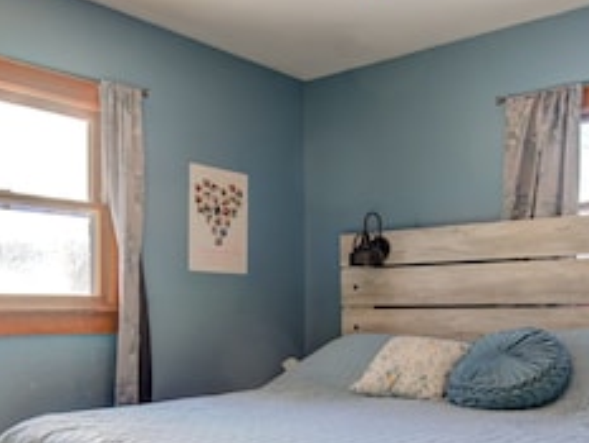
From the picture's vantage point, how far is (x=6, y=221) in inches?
113

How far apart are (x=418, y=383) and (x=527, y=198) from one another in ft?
3.58

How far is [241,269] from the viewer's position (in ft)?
12.4

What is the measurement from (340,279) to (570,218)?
52.1 inches

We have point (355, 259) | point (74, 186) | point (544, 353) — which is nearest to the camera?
point (544, 353)

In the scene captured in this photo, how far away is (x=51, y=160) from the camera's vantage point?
120 inches

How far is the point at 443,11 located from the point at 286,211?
53.4 inches

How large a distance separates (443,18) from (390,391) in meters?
1.77

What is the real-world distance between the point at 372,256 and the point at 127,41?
156 cm

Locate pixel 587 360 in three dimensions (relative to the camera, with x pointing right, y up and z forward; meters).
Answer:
(1.07, -0.52, 2.62)

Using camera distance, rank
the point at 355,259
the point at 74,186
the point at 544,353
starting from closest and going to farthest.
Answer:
the point at 544,353 < the point at 74,186 < the point at 355,259

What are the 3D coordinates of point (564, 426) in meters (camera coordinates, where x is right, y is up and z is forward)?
(0.81, -0.62, 2.12)

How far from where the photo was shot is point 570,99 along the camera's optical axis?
333 centimetres

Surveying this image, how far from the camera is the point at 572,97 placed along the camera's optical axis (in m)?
3.32

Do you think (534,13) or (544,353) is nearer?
(544,353)

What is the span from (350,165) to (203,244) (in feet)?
3.34

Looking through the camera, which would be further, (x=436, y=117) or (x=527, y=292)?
(x=436, y=117)

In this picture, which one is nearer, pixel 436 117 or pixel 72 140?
pixel 72 140

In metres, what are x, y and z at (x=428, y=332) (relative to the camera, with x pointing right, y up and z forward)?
(0.65, -0.56, 3.50)

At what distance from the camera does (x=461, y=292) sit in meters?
3.42

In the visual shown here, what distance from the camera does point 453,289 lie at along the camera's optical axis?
3443mm

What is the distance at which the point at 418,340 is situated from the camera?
10.0 ft

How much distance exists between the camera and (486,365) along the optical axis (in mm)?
2650
